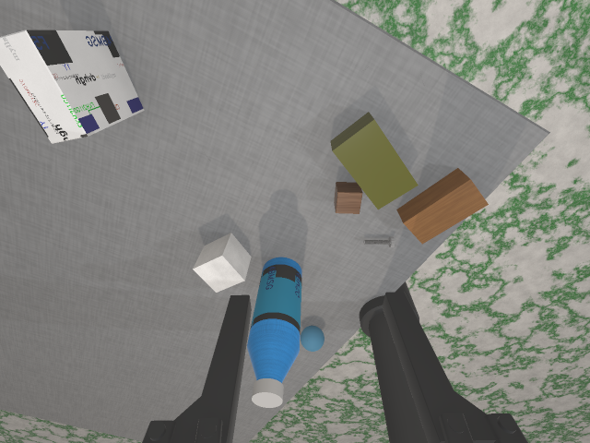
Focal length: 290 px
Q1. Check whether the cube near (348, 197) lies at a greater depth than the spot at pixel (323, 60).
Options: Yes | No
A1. Yes

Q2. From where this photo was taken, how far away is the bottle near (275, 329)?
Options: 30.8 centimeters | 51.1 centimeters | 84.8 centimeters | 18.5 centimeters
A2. 30.8 centimeters

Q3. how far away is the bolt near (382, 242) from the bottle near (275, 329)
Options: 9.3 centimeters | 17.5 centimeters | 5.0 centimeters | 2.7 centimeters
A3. 17.5 centimeters

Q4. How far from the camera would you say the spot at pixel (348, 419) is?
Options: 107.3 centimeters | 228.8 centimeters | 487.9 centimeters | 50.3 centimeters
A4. 228.8 centimeters

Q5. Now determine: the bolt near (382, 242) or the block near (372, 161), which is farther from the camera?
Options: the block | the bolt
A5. the bolt

